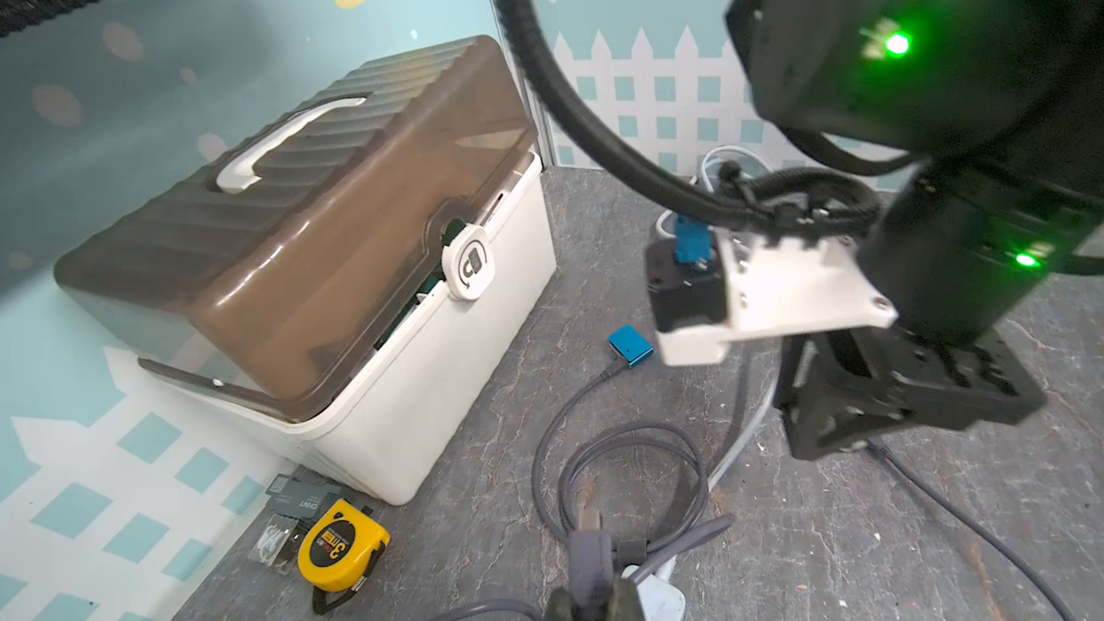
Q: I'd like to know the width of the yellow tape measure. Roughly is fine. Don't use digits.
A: fifty-seven millimetres
